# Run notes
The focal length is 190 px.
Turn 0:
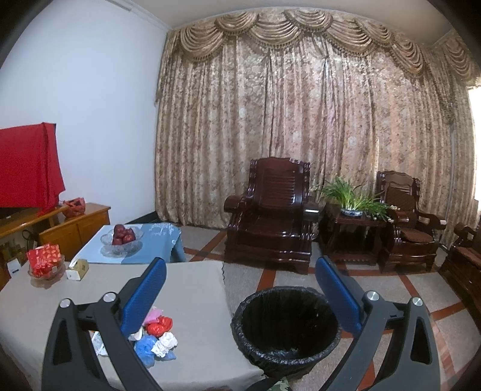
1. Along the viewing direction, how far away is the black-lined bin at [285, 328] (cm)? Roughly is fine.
around 62 centimetres
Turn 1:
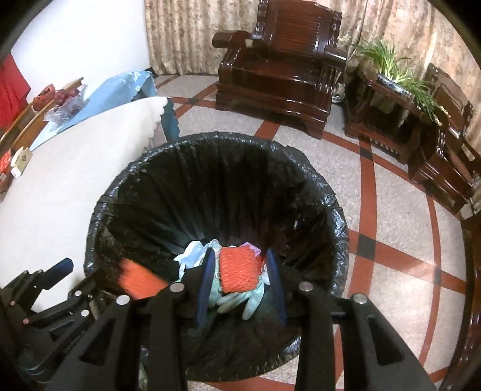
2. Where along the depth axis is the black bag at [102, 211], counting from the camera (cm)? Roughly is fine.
around 21 centimetres
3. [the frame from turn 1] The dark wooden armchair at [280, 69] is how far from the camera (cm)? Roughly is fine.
around 100 centimetres
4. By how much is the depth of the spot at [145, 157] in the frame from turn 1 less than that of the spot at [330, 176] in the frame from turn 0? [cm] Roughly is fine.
172 centimetres
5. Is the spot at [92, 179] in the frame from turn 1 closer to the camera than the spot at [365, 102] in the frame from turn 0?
yep
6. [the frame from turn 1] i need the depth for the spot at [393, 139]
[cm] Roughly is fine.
around 104 centimetres
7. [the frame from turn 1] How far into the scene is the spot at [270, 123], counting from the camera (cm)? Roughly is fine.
around 120 centimetres
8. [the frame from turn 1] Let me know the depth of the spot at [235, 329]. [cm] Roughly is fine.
around 24 centimetres
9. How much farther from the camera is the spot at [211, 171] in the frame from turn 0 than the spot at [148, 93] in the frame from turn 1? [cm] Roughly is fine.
163 centimetres
